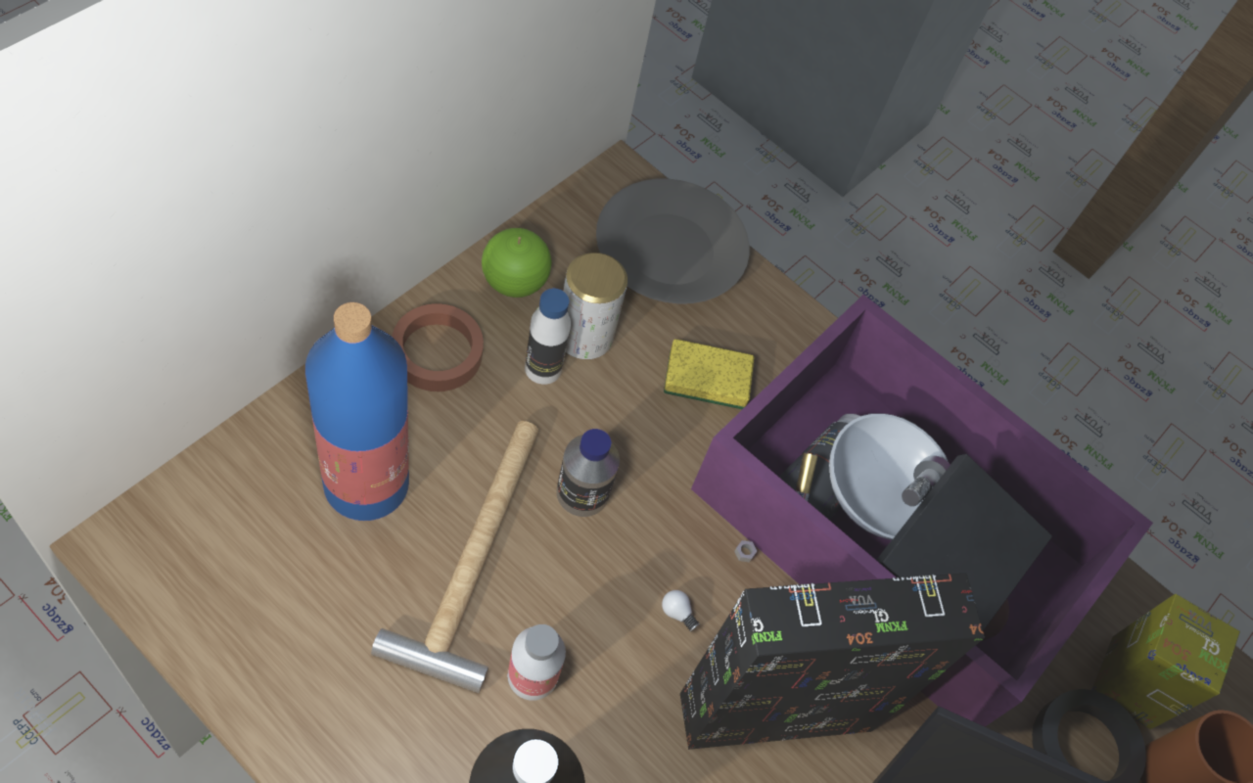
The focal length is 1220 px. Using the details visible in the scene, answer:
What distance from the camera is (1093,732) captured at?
1.253 m

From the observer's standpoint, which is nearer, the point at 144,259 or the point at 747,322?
the point at 144,259

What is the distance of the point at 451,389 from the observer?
1.345 meters

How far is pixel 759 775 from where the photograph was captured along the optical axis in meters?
1.181

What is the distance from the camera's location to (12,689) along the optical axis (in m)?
1.898

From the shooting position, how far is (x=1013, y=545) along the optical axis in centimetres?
122.8

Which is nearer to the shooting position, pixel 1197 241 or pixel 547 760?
pixel 547 760

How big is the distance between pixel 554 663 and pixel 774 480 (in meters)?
0.281

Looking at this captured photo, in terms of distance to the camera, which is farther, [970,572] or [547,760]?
[970,572]

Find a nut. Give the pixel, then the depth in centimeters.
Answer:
[748,546], 129.7 centimeters

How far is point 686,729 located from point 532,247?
1.801ft

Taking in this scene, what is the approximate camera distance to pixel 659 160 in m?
2.636

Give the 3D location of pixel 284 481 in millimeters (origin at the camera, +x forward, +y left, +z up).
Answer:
(1264, 354, -93)

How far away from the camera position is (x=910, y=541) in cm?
120.1

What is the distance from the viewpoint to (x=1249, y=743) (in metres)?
1.173

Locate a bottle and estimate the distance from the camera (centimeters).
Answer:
(535, 662), 111.4 centimeters

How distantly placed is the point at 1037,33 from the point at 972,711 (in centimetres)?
228.2

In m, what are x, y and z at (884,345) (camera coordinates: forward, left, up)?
(1.350, -0.285, 0.051)

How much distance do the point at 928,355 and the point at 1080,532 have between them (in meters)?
0.251
